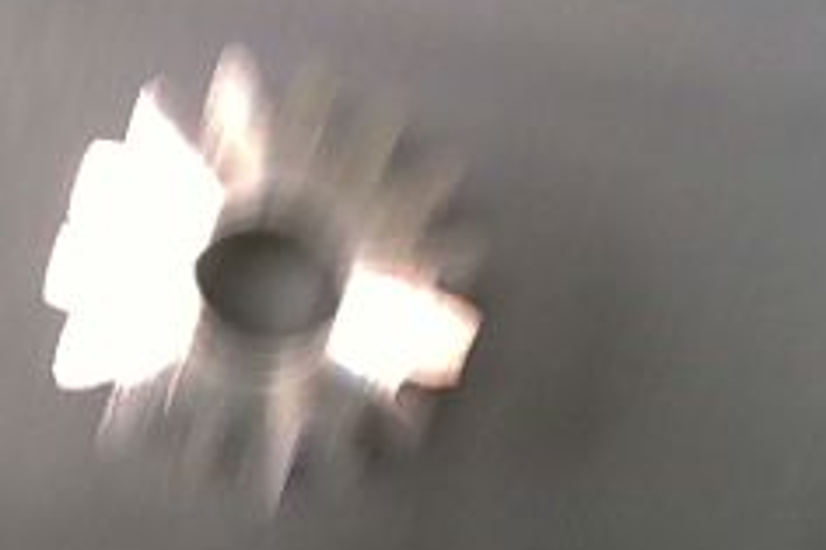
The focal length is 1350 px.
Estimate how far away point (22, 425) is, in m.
0.154
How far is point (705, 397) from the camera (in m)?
0.160
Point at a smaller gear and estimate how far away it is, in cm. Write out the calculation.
Position in the image: (260, 267)
Edges: (70, 204), (466, 354)
Size in pixels = sqrt((466 - 70)**2 + (354 - 204)**2) = 423 px
Actual size ~ 4.8 cm
Distance = focal length * actual size / size in pixels = 1350 * 4.8 / 423 = 15.3 cm
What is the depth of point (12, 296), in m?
0.153
